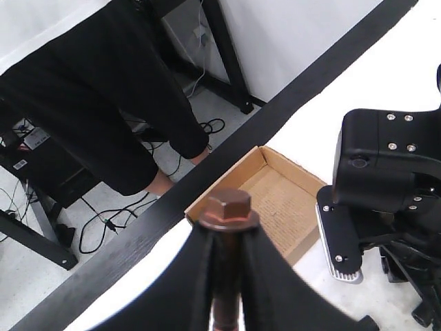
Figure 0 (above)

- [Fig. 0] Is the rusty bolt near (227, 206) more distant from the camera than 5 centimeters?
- Yes.
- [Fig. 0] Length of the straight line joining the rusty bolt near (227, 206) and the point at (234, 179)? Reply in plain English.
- Around 42.1 centimeters, point to point.
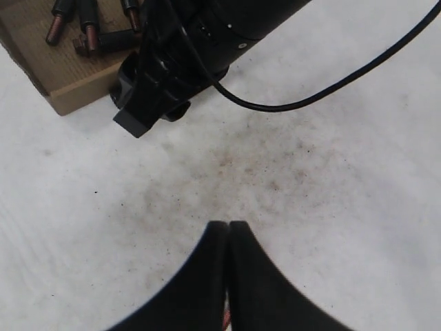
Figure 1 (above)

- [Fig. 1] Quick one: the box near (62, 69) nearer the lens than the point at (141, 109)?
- No.
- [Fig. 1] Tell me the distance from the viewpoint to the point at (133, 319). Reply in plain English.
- Maybe 6.3 centimeters.
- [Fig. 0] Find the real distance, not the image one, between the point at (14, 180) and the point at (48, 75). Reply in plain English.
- Roughly 153.8 centimeters in a straight line.
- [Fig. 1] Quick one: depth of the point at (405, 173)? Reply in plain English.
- It's roughly 39.0 centimeters from the lens.
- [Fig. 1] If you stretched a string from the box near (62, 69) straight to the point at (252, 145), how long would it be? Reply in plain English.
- I'd say 20.3 centimeters.
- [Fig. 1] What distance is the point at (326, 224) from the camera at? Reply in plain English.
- Roughly 34.9 centimeters.
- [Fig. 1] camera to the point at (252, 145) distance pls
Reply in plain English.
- Looks like 35.7 centimeters.
